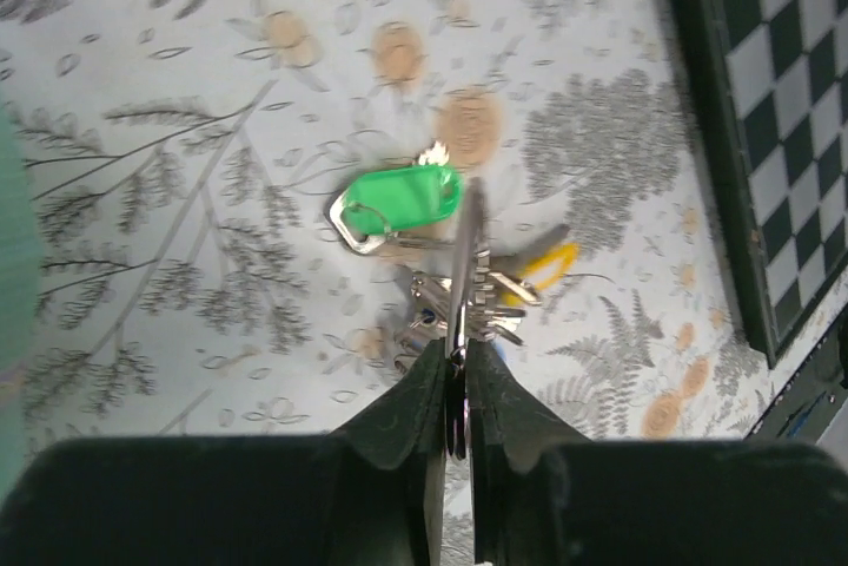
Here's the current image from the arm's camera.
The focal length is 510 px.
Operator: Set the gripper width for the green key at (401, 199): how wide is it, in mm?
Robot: Best guess: 22 mm.
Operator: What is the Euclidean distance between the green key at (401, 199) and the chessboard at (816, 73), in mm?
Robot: approx 281 mm
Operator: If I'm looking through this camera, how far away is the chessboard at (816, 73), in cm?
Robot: It's 30.4 cm away.
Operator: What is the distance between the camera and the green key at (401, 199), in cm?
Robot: Somewhere near 18.6 cm.
